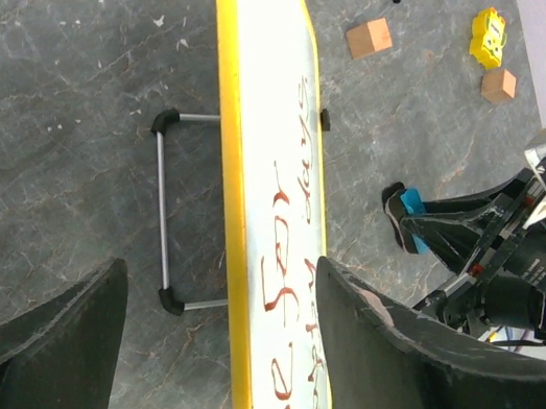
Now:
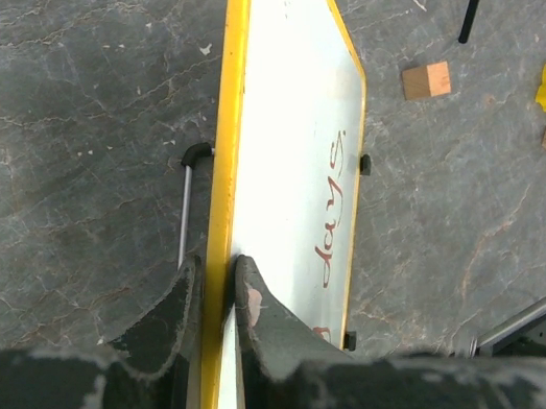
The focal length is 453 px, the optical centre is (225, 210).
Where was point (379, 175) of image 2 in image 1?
[338, 131]
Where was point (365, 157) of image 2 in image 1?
[325, 113]
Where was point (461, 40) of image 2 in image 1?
[395, 0]
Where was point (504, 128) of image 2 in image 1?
[445, 80]
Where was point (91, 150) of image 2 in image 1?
[60, 125]
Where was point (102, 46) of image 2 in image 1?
[59, 23]
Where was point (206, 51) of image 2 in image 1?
[159, 23]
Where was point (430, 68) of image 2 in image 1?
[370, 25]
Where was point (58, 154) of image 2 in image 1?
[28, 131]
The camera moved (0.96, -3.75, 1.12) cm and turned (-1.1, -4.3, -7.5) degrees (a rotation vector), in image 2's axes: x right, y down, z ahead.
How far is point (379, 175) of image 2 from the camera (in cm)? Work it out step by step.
In image 1: (338, 131)
Lens distortion: small
Without the rotation = (338, 131) rotated by (1.1, 4.3, 7.5) degrees = (385, 138)
Parallax in y = 138 − 175 = -37 px
Pixels from centre = 138 − 210 = -72 px
Depth = (focal length × move down − pixels from centre × move ahead) ÷ parallax = (453 × (-3.75) − (-72) × 1.12) ÷ (-37) = (-1698.75 − (-80.64)) ÷ (-37) = -1618.11 ÷ (-37) = 43.7 cm
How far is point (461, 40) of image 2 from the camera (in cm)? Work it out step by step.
In image 1: (395, 0)
Lens distortion: small
Without the rotation = (395, 0) rotated by (1.1, 4.3, 7.5) degrees = (465, 9)
Parallax in y = 9 − 40 = -31 px
Pixels from centre = 9 − 210 = -201 px
Depth = (focal length × move down − pixels from centre × move ahead) ÷ parallax = (453 × (-3.75) − (-201) × 1.12) ÷ (-31) = (-1698.75 − (-225.12)) ÷ (-31) = -1473.63 ÷ (-31) = 47.5 cm
